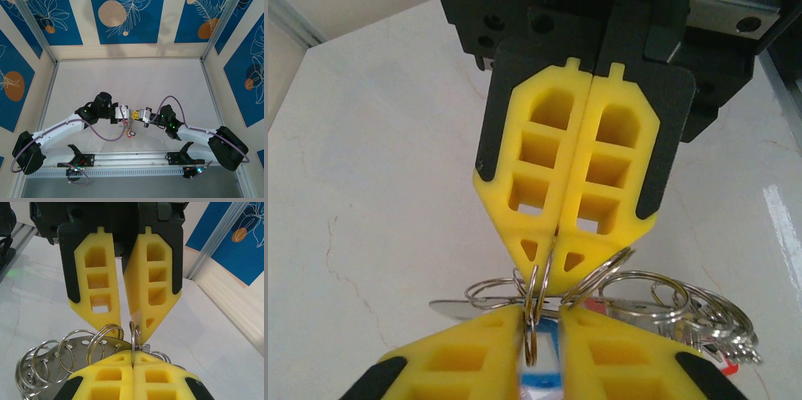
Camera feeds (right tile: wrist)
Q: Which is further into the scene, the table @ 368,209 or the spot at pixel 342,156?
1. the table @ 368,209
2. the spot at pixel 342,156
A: 2
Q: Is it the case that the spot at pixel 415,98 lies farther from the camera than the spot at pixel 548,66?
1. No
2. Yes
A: 2
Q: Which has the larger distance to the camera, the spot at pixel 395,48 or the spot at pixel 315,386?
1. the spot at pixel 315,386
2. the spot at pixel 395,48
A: 2
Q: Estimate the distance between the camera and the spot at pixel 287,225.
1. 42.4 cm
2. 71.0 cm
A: 1
